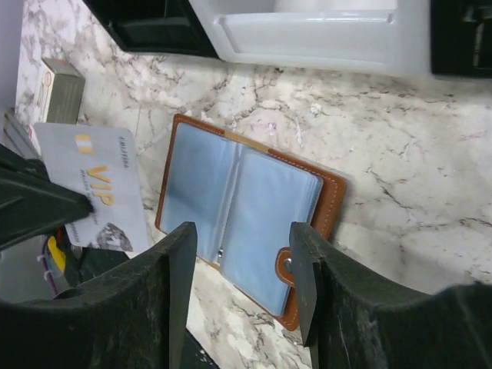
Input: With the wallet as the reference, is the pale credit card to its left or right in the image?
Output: left
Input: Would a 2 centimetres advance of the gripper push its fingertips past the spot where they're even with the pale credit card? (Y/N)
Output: N
